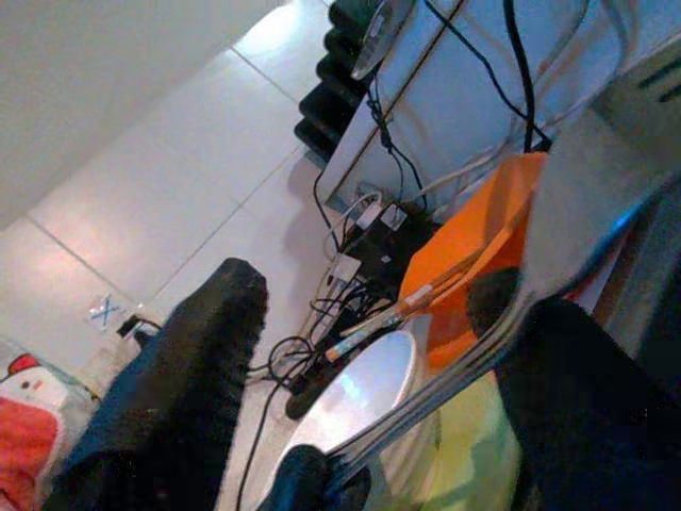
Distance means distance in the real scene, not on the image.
Determine the distance from the spot at (93,350) to the spot at (105,301).
Answer: Around 88mm.
Camera distance of the spot at (366,122)?
Answer: Around 622mm.
So how far away from us is the spot at (105,301) in this picture?
Answer: Around 774mm.
Find the distance between the spot at (431,348) and the camera.
Answer: Around 412mm.
Is the spot at (301,308) in excess of 2000mm from the lens?
Answer: Nope.
